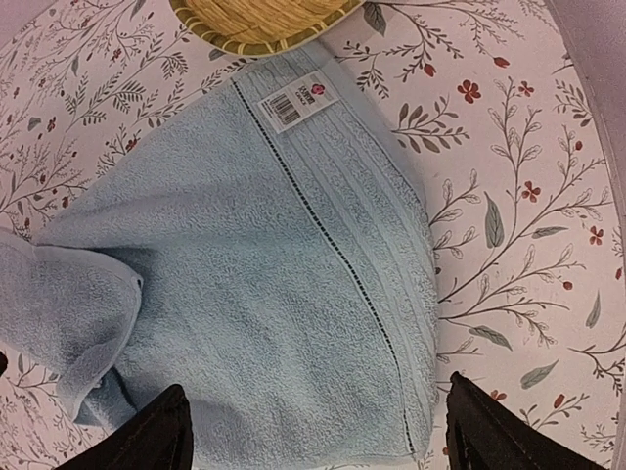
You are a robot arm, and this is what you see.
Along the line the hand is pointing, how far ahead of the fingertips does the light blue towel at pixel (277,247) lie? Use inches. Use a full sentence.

Measured along the approach axis, the fingertips are short of the light blue towel at pixel (277,247) by 5.0 inches.

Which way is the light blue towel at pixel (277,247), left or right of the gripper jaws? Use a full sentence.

The side of the gripper that the light blue towel at pixel (277,247) is on is the left.

